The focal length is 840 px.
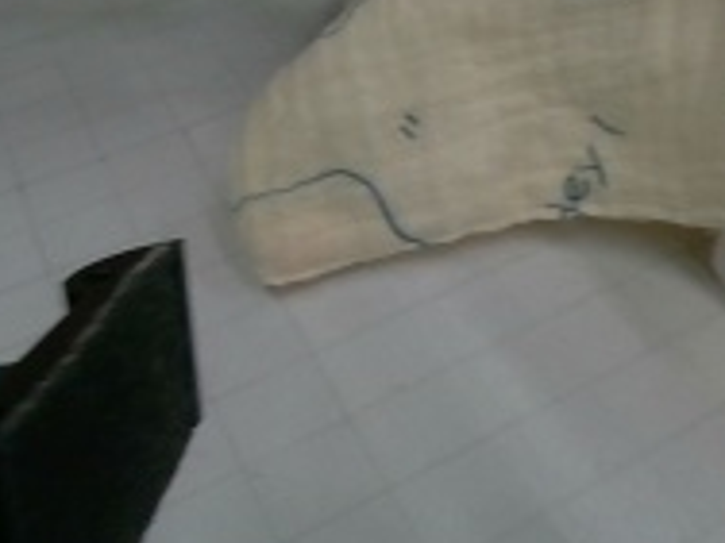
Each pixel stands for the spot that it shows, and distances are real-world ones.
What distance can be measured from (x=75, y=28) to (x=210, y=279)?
5.51 inches

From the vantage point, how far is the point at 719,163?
177 millimetres

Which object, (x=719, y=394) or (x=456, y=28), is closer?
(x=719, y=394)

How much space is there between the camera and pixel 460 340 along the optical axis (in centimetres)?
19.2

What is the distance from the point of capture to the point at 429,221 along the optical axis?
8.20 inches

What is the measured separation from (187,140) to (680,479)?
0.546 feet

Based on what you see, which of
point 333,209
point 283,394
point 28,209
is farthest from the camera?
point 28,209

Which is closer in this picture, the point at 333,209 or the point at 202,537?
the point at 202,537

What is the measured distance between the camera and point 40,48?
0.973 ft

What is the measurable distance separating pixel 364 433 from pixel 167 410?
8.9 centimetres

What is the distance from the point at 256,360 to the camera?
194 mm

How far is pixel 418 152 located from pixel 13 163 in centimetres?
12.5

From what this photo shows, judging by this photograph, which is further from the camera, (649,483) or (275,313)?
(275,313)

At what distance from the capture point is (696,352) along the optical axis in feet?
0.598

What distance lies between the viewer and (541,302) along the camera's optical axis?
7.74 inches

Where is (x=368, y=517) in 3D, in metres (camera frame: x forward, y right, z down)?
(0.165, 0.002, 0.048)

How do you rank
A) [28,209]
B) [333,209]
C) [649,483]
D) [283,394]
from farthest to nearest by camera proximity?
[28,209], [333,209], [283,394], [649,483]

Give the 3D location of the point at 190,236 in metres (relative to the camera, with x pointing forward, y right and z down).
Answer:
(0.224, -0.044, -0.009)

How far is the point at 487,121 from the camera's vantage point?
0.674 ft

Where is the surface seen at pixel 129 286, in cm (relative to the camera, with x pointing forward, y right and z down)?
(8.8, -2.4, 0.2)

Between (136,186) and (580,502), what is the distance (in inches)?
5.85

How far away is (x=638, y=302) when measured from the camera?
19.3cm

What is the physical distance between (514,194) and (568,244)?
19mm
